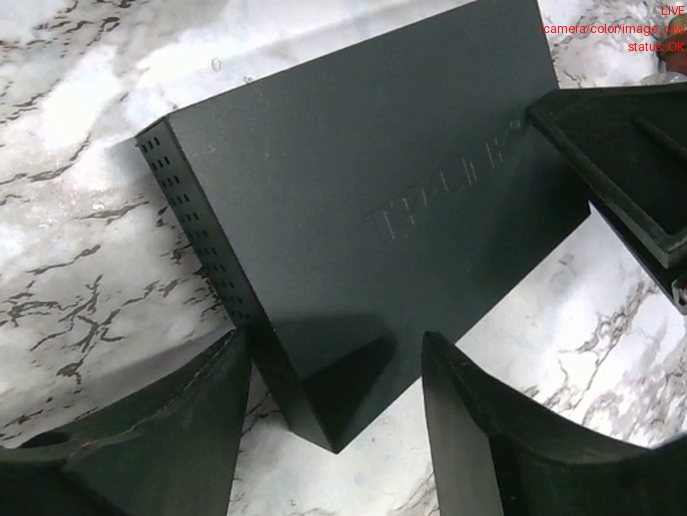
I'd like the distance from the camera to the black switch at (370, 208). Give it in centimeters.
14.9 cm
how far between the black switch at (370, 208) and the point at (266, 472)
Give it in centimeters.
8.7 cm
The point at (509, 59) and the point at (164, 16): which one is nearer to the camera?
the point at (164, 16)
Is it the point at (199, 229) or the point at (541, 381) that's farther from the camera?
the point at (541, 381)
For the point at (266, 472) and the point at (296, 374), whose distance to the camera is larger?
the point at (266, 472)
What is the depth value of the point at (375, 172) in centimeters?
15.0 cm
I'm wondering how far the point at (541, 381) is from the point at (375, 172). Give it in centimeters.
15.5 cm
